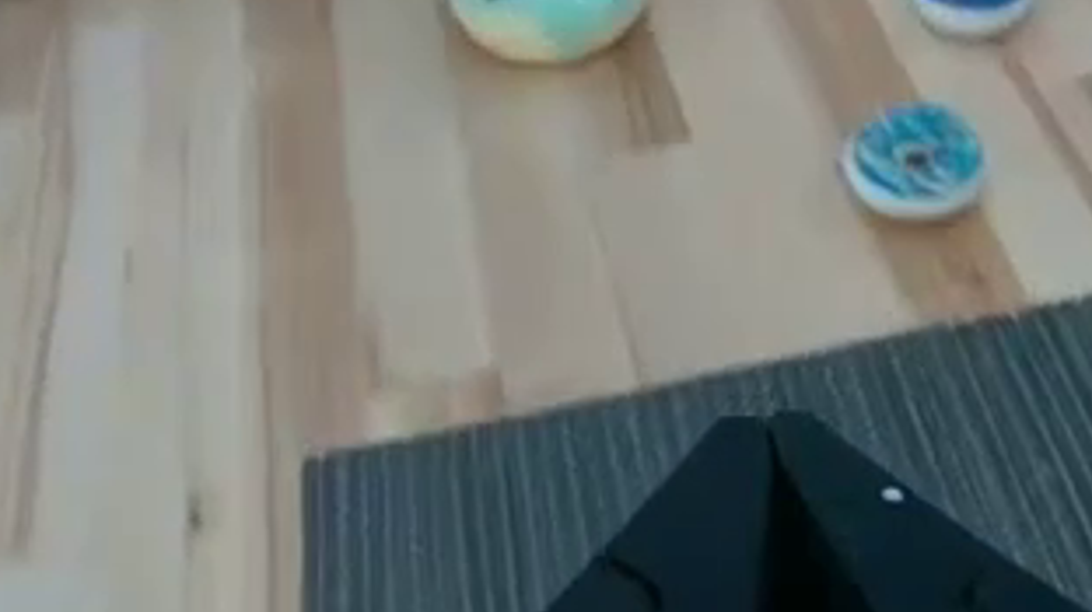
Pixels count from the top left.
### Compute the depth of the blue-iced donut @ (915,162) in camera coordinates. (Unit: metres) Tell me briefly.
The blue-iced donut @ (915,162) is at a depth of 0.397 metres.

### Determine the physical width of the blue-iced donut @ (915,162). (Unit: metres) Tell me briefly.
The real-world width of the blue-iced donut @ (915,162) is close to 0.048 metres.

